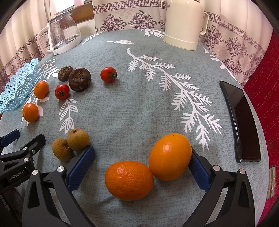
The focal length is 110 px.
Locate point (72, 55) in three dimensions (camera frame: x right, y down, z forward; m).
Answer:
(-0.216, -0.196, 0.264)

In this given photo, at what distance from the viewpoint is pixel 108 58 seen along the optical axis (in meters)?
0.222

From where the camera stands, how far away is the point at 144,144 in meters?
0.113

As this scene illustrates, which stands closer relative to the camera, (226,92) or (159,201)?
(159,201)

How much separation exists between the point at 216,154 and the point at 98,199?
14.2 centimetres

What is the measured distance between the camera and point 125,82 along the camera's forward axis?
170mm

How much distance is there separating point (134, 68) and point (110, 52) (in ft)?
0.351

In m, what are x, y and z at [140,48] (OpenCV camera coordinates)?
(0.005, -0.177, 0.246)

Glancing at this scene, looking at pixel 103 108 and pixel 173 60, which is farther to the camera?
pixel 173 60

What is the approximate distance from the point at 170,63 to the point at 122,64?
102mm

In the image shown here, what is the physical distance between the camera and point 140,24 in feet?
1.329

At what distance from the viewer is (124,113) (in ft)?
0.447

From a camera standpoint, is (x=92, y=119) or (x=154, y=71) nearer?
(x=92, y=119)

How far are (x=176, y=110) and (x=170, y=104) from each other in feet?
0.044

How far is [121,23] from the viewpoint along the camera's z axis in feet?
1.333

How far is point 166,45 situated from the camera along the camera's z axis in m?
0.272

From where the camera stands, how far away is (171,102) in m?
0.145
